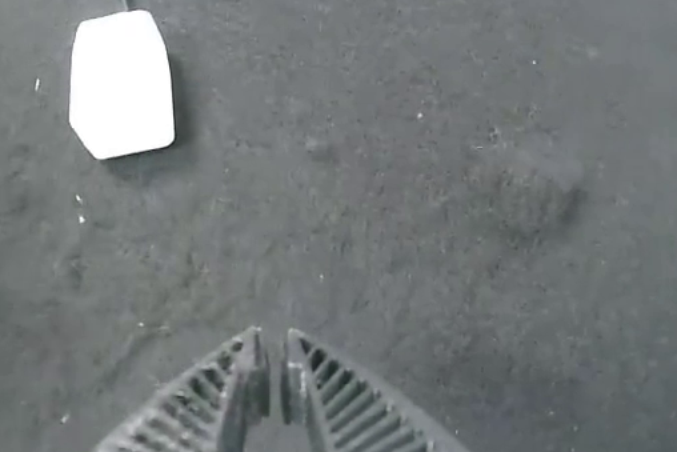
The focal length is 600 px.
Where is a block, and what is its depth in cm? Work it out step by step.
Position in the image: (120, 86)
Edges: (71, 60), (167, 55)
Size in pixels = √((167 − 71)² + (60 − 55)²) = 96 px
Real size ≈ 3.2 cm
Depth = focal length × real size / size in pixels = 600 × 3.2 / 96 = 20.0 cm
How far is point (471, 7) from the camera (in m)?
0.226
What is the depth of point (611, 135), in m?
0.201
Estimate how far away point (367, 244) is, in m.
0.195
